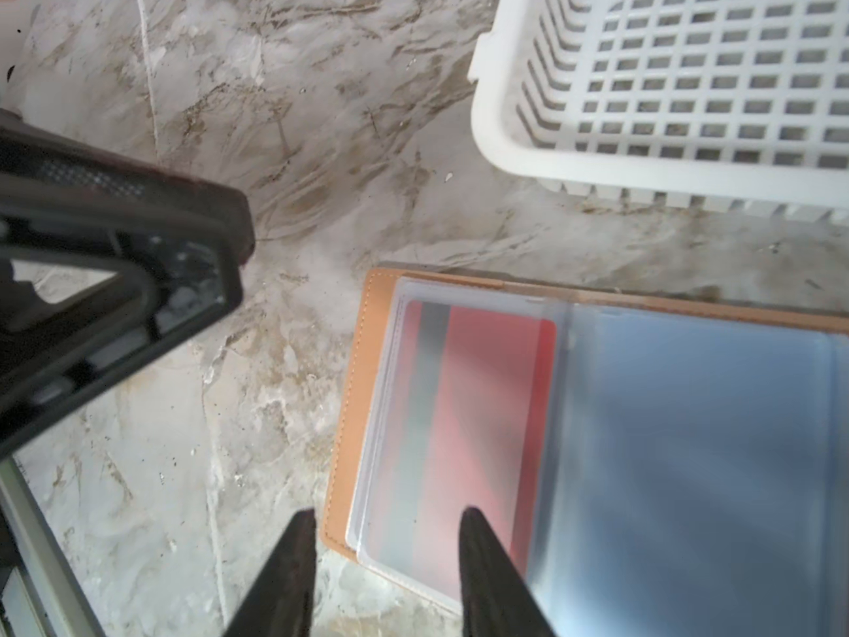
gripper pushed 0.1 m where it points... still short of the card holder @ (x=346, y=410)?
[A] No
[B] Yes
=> A
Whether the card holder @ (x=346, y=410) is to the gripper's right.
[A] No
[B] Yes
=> A
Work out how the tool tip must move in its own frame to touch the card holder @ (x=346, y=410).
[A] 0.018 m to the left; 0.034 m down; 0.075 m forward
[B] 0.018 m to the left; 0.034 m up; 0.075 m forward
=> A
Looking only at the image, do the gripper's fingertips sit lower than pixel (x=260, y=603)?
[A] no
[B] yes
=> A
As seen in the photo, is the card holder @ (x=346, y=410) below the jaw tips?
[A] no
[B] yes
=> A
